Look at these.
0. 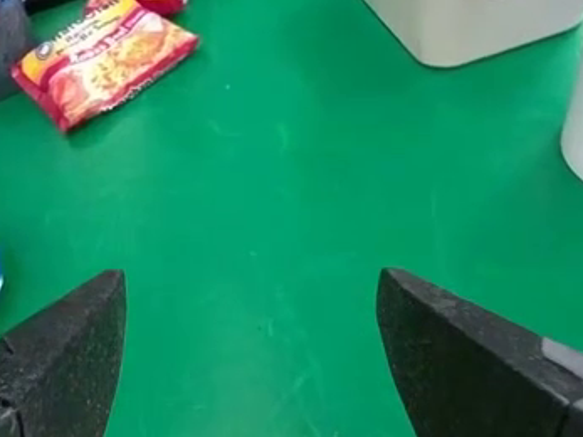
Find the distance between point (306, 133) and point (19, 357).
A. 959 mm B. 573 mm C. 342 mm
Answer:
C
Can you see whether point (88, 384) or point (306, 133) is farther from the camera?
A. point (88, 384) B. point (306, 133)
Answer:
B
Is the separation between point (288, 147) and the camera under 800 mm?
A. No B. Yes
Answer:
B
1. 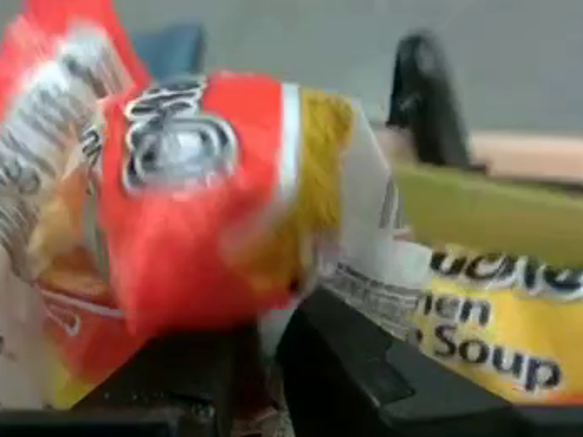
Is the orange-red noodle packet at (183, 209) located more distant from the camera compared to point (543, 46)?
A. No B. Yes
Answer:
A
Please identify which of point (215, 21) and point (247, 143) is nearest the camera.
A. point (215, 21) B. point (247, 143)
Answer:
B
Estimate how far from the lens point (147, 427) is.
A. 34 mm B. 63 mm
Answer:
A
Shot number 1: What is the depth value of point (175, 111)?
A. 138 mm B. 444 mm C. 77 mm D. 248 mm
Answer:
C
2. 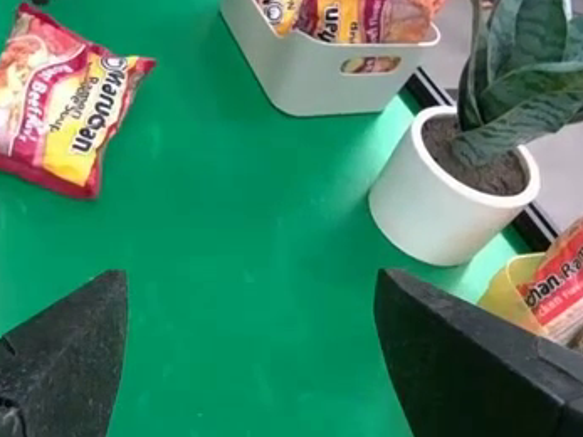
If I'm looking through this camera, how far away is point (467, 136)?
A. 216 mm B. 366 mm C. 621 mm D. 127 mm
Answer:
B
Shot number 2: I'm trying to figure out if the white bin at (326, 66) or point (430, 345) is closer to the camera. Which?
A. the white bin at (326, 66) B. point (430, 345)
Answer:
B
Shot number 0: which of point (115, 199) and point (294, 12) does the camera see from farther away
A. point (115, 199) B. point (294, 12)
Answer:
B
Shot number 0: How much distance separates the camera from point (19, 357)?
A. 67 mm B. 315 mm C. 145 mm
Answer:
A
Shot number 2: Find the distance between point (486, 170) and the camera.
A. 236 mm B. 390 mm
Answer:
B
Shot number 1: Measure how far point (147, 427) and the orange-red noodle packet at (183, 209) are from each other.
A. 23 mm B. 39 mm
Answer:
B
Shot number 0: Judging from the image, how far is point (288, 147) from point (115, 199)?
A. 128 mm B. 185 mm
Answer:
A
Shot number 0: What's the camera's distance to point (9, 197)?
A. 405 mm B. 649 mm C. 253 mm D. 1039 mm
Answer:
A
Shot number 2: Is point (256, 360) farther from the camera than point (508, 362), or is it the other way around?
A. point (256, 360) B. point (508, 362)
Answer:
A
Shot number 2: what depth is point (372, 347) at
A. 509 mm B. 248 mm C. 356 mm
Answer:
C
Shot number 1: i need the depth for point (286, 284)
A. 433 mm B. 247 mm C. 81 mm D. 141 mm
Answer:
C
